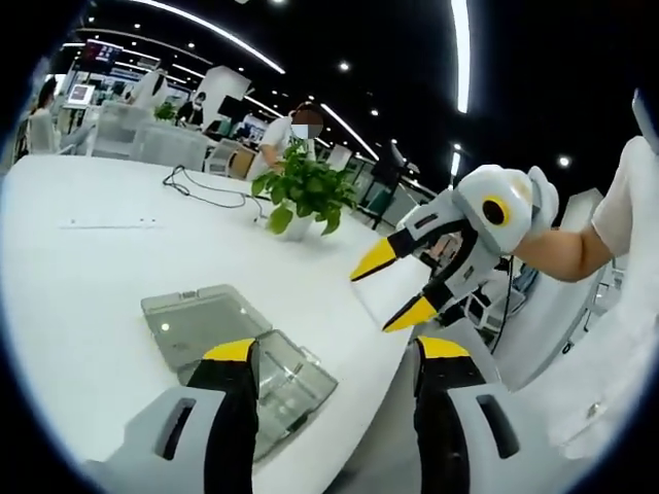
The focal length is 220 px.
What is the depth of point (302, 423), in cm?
16.8
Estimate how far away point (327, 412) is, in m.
0.228
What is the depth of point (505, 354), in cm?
150.8
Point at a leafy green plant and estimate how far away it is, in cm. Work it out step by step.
Position in the image: (307, 187)
Edge pixels: (270, 228), (331, 170)
Size in the image = sqrt((331 - 270)^2 + (228 - 170)^2) = 84 px
Physical size: about 26.7 cm
Depth = focal length * physical size / size in the image = 220 * 26.7 / 84 = 69.9 cm
